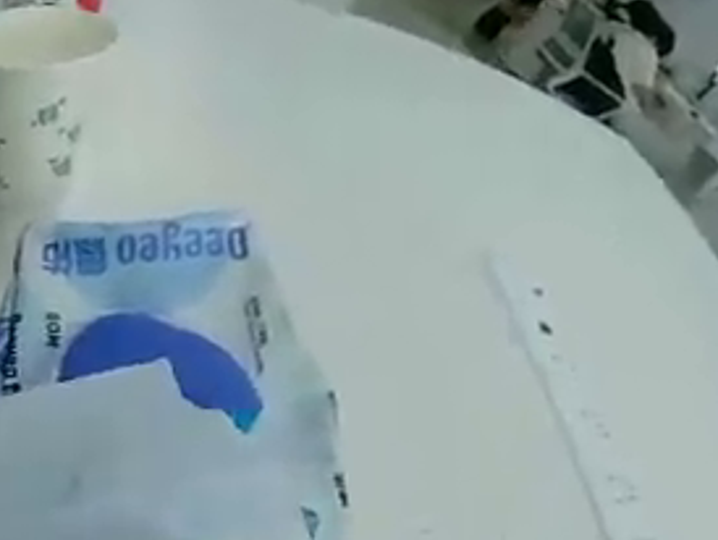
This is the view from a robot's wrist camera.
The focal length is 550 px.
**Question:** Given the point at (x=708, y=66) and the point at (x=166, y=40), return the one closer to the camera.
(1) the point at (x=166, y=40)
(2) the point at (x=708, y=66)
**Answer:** 1

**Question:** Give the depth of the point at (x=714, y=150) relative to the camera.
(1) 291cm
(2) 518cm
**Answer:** 1

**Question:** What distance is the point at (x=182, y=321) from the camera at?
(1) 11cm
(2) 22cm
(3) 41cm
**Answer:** 2

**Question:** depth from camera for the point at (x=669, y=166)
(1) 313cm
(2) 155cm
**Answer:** 1

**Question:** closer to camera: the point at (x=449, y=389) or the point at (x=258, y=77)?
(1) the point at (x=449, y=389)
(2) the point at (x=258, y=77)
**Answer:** 1

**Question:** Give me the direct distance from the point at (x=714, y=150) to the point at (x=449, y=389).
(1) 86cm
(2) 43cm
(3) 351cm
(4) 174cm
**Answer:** 3

